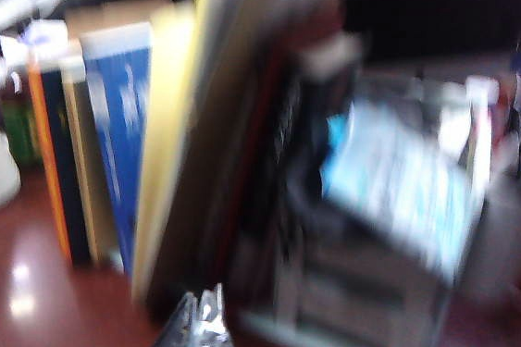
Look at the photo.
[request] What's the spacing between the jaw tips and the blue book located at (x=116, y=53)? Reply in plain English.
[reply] 0.30 meters, roughly.
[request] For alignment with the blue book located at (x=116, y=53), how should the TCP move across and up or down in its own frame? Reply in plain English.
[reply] The gripper should go 0.10 meters left and 0.04 meters down.
